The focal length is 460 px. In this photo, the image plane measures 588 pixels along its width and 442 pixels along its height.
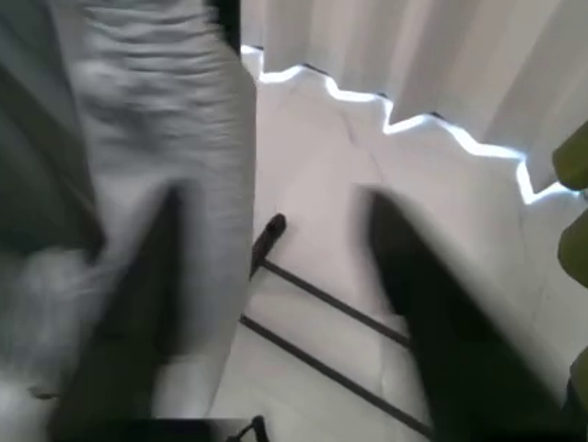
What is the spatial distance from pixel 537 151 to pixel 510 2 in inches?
16.03

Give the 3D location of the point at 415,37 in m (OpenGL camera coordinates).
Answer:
(0.297, 0.456, -1.164)

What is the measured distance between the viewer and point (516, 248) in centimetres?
118.5

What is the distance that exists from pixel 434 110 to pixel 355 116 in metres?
0.221

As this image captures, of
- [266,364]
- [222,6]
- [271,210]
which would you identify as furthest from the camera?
[271,210]

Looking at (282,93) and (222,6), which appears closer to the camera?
(222,6)

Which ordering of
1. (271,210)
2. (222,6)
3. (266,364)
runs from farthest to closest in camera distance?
1. (271,210)
2. (266,364)
3. (222,6)

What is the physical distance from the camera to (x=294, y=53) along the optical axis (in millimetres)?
1409

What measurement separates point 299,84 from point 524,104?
0.616 m

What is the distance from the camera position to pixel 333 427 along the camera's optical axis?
93.4cm

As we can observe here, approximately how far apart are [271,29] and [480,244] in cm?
82.6

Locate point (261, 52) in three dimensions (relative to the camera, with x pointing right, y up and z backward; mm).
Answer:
(-107, 537, -1438)

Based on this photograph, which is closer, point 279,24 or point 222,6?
point 222,6

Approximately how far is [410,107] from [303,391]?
817 millimetres

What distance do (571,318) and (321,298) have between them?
1.845 ft

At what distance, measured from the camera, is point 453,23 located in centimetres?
111.3

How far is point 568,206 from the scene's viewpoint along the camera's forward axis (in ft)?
4.110

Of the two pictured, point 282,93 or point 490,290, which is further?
point 282,93

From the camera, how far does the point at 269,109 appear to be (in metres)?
1.368

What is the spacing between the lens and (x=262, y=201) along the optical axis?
1189 millimetres

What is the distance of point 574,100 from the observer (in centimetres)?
111.9

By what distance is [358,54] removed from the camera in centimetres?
129.0

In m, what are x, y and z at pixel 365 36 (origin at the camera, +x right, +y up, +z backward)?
(0.187, 0.494, -1.238)
